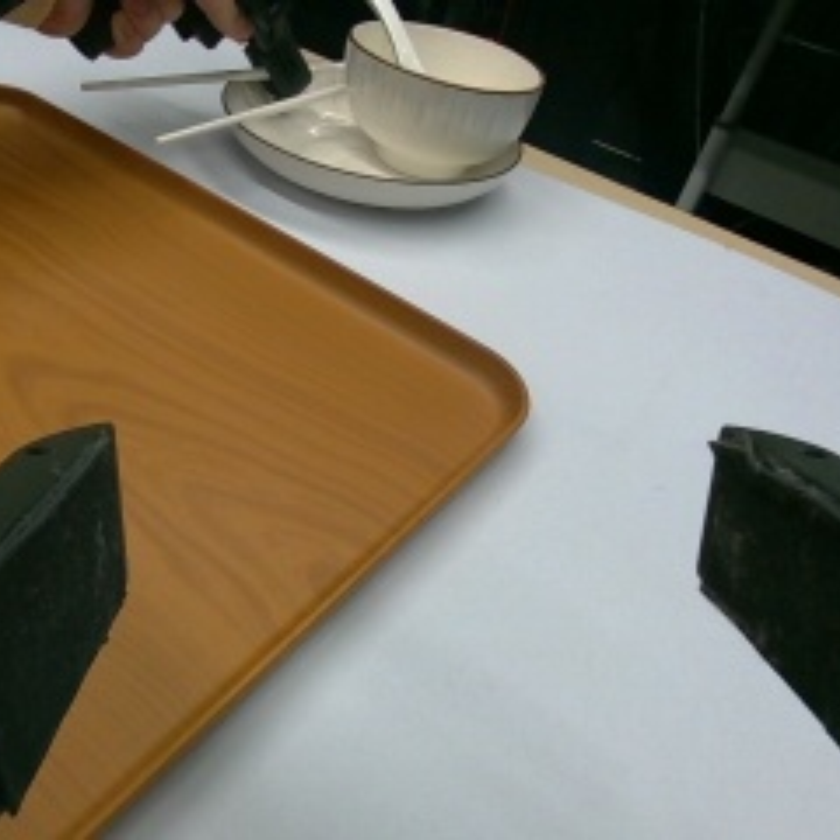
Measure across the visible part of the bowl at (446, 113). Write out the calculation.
Actual size: about 10.1 cm
Edge pixels: (349, 96), (534, 108)
Size in the image = sqrt((534 - 349)^2 + (108 - 96)^2) = 185 px
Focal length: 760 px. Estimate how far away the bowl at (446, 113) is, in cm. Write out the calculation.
Depth = focal length * actual size / size in the image = 760 * 10.1 / 185 = 41.5 cm
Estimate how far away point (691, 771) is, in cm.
20.5
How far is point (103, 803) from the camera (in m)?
0.17
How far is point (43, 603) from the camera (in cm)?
7.5
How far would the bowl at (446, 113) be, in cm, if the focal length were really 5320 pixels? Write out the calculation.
Depth = focal length * actual size / size in the image = 5320 * 10.1 / 185 = 290.4 cm
